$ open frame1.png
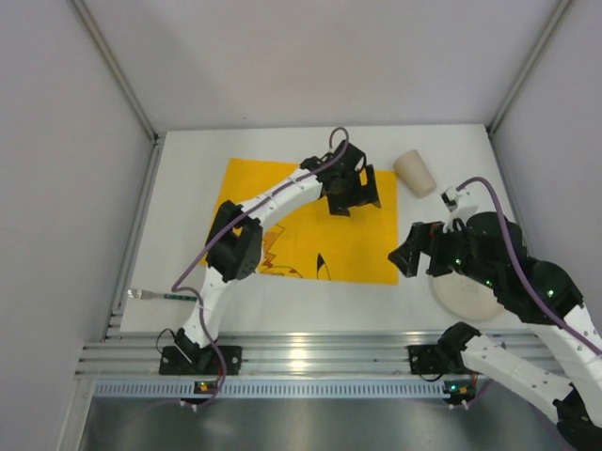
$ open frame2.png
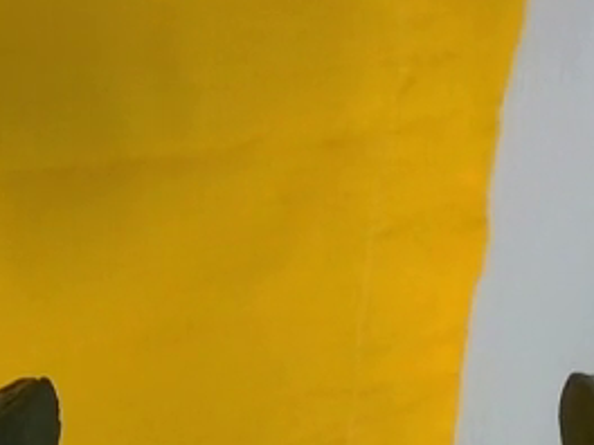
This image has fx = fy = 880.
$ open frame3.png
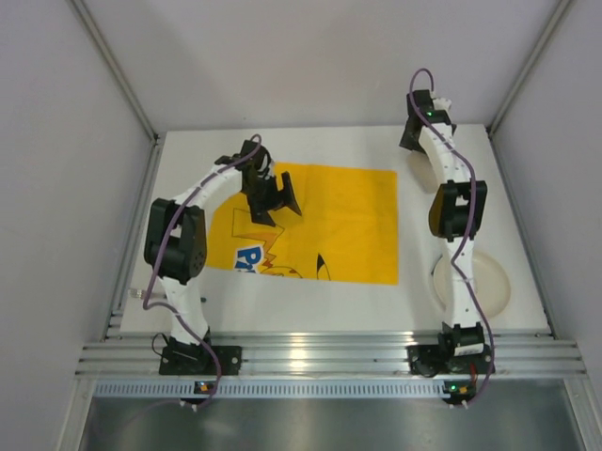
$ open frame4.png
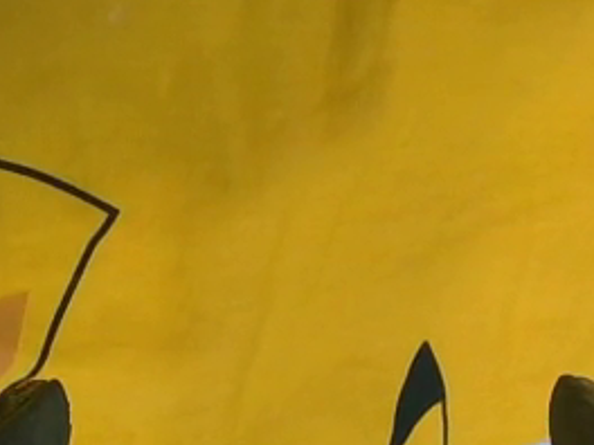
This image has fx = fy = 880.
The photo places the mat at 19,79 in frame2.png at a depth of 7.2 inches.
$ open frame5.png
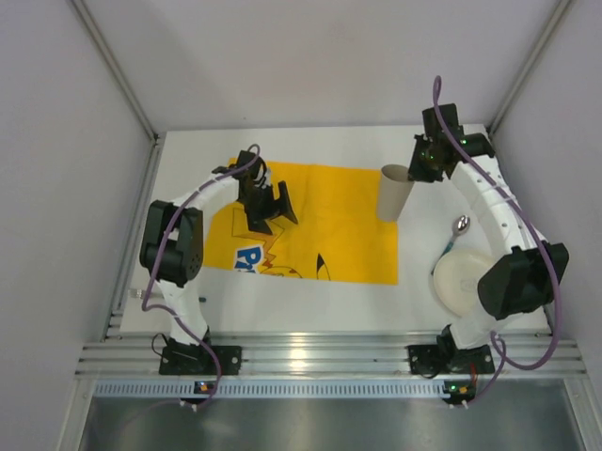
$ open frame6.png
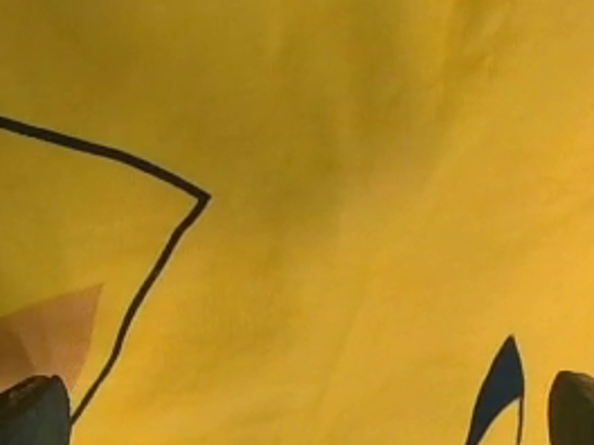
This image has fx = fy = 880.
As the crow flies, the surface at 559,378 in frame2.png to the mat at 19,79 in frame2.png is 8.8 inches.
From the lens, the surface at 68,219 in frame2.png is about 7.8 inches away.
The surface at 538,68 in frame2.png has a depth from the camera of 9.9 inches.
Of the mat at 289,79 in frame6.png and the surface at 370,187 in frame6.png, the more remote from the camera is the surface at 370,187 in frame6.png.
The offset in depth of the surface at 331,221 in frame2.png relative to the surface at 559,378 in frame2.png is -3.3 inches.
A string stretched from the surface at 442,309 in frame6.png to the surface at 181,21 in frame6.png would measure 4.4 inches.
